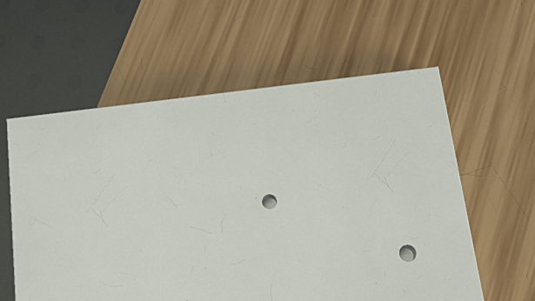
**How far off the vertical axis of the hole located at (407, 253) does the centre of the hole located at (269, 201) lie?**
7cm.

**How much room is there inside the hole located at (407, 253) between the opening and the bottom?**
1cm.

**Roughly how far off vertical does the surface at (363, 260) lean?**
90 degrees.

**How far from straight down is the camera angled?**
14 degrees.

